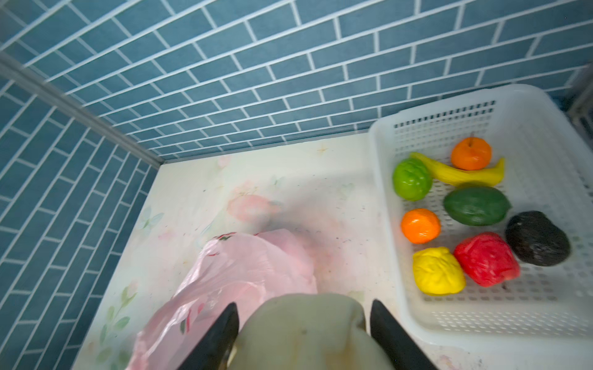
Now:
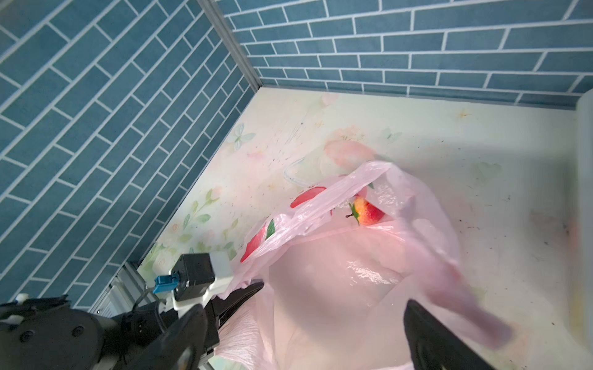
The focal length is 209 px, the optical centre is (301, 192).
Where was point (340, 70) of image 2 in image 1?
[225, 136]
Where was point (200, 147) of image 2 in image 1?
[107, 245]
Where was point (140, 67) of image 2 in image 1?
[4, 195]
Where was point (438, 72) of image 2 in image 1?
[296, 122]
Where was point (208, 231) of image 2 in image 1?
[130, 335]
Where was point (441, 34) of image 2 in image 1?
[281, 100]
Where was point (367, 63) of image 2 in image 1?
[242, 127]
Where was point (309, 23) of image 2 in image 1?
[179, 109]
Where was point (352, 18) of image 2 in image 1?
[212, 100]
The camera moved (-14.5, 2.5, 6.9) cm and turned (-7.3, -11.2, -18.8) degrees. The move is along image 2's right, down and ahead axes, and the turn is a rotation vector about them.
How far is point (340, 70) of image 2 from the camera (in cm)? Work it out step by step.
Same point in image 1: (225, 136)
Lens distortion: small, but non-square pixels can throw off triangulation
Estimated depth ≈ 59.9 cm
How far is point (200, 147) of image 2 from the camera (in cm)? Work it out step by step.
Same point in image 1: (107, 245)
Lens distortion: small
Without the rotation = (107, 245) rotated by (7.3, 11.2, 18.8) degrees = (171, 163)
Parallax in x = 171 - 200 = -29 px
Pixels from centre = 171 - 301 = -130 px
Depth = (focal length × move right - pixels from centre × move ahead) / parallax = (209 × (-14.5) - (-130) × 6.9) / (-29) = (-3030.5 - (-897)) / (-29) = -2133.5 / (-29) = 73.6 cm
